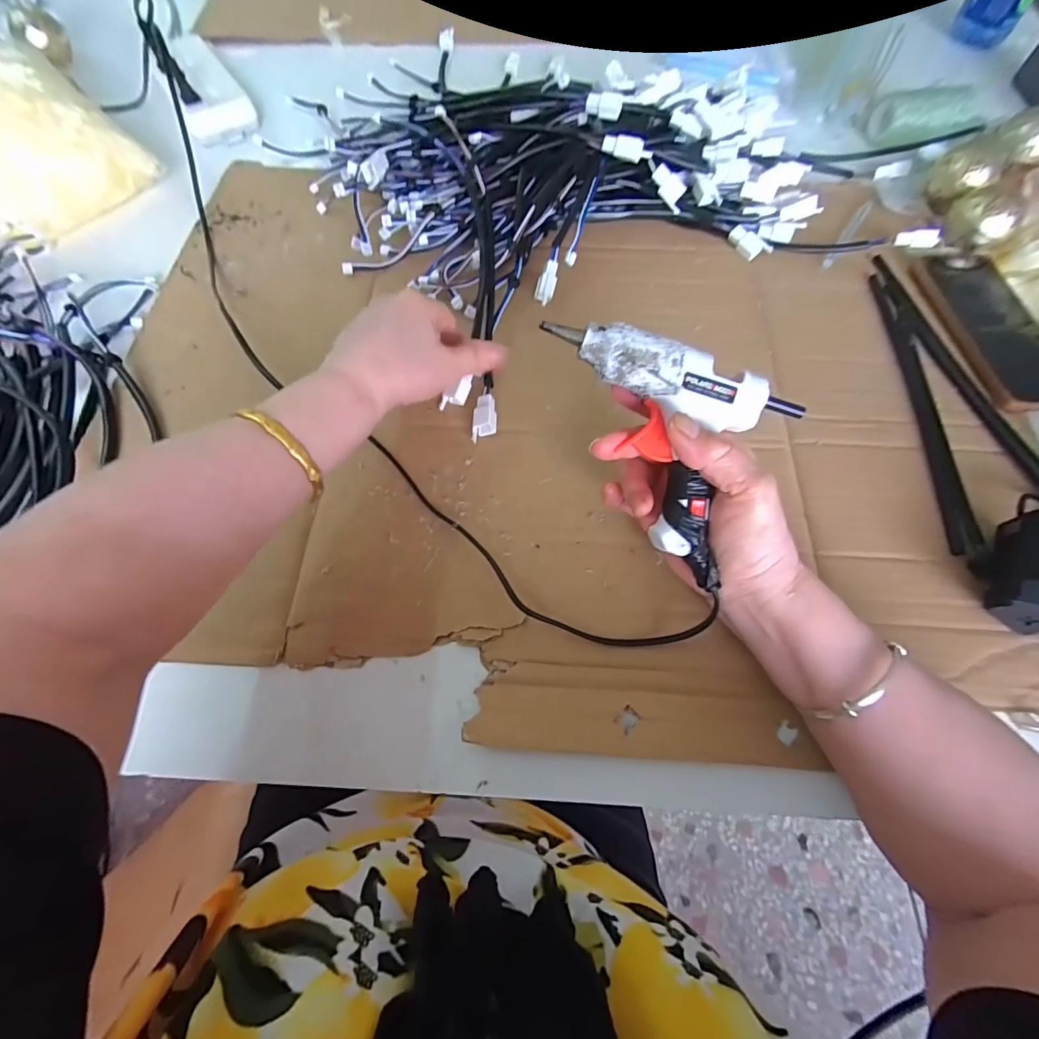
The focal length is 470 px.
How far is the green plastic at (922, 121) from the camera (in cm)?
52.3
